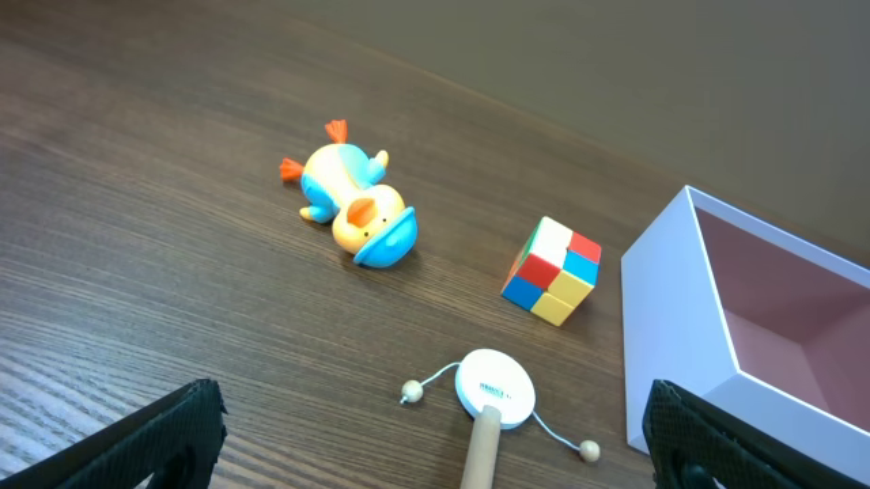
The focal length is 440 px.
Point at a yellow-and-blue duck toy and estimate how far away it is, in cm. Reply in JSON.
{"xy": [363, 208], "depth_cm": 28.4}
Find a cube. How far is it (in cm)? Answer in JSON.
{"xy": [553, 270], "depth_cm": 30.2}
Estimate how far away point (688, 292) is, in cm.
28.2
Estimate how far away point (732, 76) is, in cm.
52.9
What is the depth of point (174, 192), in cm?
30.2
